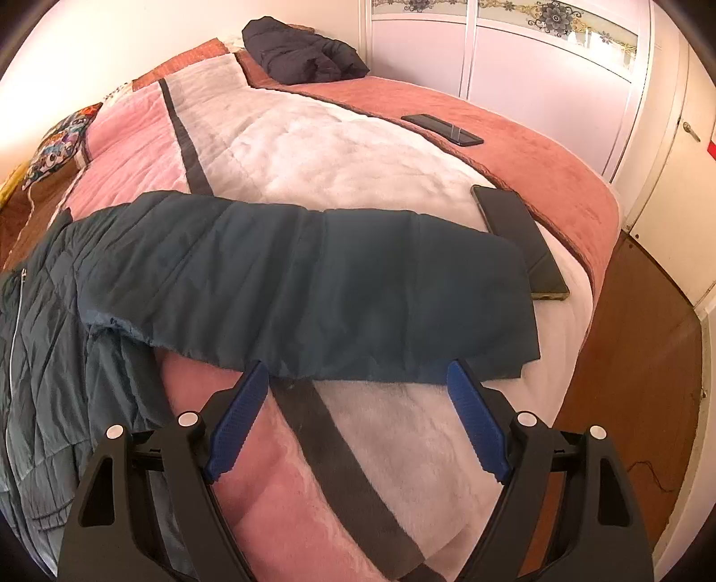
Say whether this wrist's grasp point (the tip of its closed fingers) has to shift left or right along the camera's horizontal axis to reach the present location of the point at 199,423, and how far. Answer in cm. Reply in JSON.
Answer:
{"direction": "left", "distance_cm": 4.6}

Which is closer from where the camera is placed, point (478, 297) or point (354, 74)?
point (478, 297)

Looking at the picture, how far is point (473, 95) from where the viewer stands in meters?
1.096

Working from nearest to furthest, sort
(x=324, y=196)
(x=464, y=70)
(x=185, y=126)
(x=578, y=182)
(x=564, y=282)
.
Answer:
1. (x=564, y=282)
2. (x=324, y=196)
3. (x=578, y=182)
4. (x=185, y=126)
5. (x=464, y=70)

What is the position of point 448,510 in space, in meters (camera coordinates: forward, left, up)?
(0.132, -0.059, -0.135)

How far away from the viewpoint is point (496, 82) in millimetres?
950

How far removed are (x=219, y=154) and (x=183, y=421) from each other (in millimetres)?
454

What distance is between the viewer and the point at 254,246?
22.0cm

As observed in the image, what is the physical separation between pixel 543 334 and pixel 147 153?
0.775m

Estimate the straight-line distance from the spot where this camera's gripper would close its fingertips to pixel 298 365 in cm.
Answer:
5.7

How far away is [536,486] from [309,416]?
0.150 metres

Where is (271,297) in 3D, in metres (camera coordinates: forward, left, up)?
(0.196, 0.060, 0.000)

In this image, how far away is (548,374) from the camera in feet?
0.606

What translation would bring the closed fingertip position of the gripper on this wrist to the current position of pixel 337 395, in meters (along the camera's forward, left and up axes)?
(0.049, 0.013, -0.028)

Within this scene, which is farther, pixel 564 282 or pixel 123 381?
pixel 564 282

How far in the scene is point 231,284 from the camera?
0.197 metres

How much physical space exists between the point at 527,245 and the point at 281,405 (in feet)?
0.898

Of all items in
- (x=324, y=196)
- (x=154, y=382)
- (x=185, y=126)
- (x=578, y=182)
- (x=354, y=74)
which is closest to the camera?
(x=154, y=382)

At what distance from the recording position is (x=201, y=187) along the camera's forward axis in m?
0.323

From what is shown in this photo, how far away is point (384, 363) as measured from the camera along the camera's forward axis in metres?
0.174

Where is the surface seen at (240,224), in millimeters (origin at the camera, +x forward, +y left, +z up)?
(236, 104, 66)

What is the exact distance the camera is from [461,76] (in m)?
1.072

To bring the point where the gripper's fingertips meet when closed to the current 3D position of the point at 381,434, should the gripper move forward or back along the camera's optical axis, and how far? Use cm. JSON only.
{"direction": "forward", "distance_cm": 3.3}

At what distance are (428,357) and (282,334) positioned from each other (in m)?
0.097

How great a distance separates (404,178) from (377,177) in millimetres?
33

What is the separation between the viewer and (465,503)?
0.438ft

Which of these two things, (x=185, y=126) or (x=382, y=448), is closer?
(x=382, y=448)
